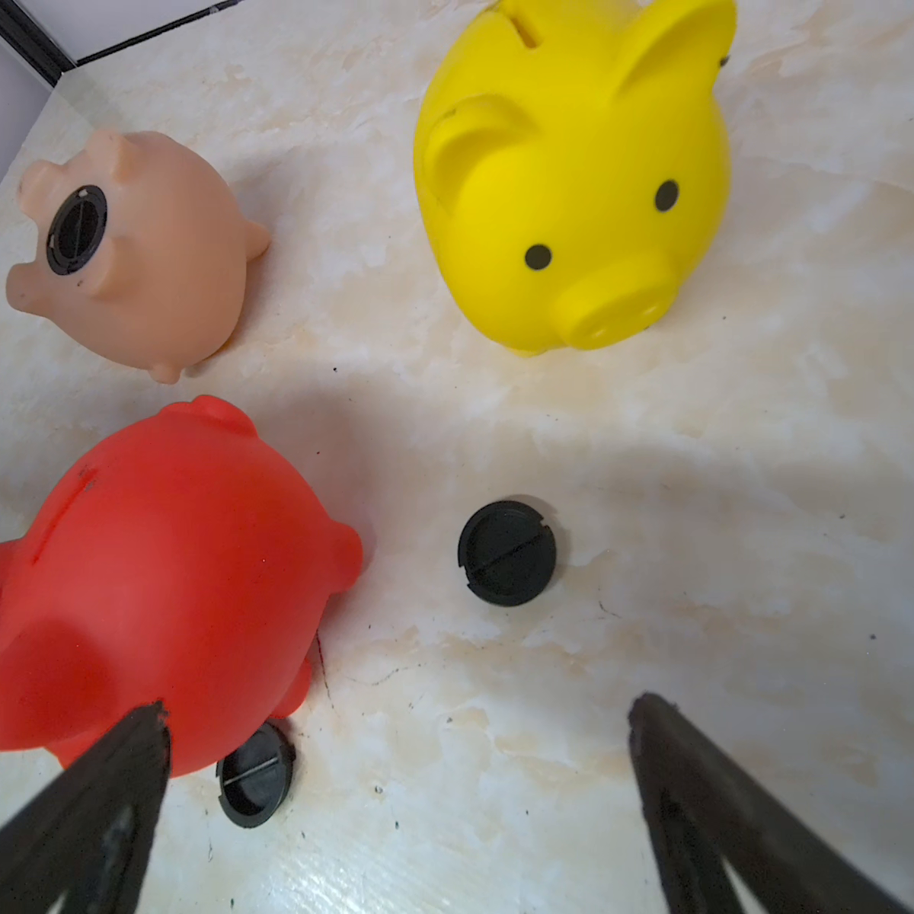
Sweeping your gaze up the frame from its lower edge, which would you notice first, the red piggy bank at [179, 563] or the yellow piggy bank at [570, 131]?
the red piggy bank
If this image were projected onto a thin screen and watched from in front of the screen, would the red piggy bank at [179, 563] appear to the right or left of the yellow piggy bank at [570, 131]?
left
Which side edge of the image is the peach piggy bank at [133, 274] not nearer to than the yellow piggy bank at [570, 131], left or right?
right
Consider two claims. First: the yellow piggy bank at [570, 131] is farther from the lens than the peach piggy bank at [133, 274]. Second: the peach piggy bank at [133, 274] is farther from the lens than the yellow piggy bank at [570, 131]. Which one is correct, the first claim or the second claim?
the second claim
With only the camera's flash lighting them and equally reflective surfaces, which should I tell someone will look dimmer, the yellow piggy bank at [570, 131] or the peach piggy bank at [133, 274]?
the peach piggy bank
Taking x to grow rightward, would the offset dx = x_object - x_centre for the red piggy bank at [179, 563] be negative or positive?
negative
